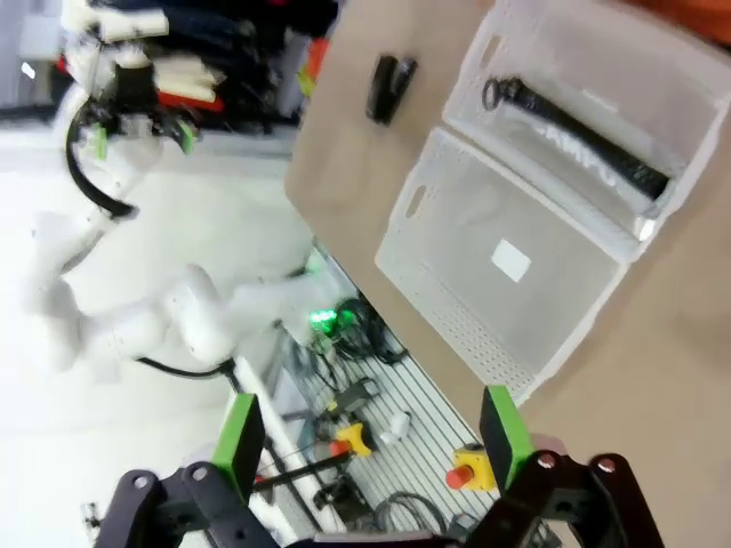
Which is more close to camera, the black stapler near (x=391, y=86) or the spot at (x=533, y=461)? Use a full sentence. Of the black stapler near (x=391, y=86) and the spot at (x=533, y=461), nearest the camera position is the spot at (x=533, y=461).
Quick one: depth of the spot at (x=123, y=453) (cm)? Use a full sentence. Looking through the camera, the spot at (x=123, y=453) is about 237.9 centimetres away.
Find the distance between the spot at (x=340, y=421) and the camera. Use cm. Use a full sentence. The spot at (x=340, y=421) has a depth from the camera of 101.1 centimetres.
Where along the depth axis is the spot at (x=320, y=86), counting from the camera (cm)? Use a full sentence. The camera sees the spot at (x=320, y=86) at a depth of 79.7 centimetres.
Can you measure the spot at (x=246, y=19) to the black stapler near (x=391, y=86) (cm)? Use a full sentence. distance from the spot at (x=246, y=19) to the black stapler near (x=391, y=86) is roughly 130.1 centimetres
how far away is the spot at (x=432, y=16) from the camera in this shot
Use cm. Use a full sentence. From where the picture was taken, the spot at (x=432, y=16) is about 55.8 centimetres away.
